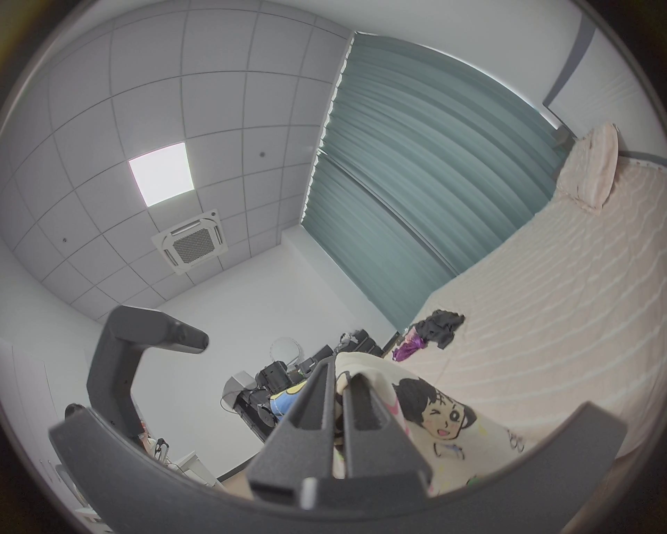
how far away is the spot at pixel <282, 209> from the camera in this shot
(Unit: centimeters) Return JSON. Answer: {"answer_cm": 303.5}
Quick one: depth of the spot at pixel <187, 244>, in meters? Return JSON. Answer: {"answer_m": 2.050}
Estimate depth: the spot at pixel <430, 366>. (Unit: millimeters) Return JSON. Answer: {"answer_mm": 739}
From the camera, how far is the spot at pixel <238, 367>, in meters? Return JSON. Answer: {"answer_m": 2.355}
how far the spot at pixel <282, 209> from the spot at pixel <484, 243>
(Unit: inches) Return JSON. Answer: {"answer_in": 117.0}
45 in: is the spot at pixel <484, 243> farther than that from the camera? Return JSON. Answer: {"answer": true}
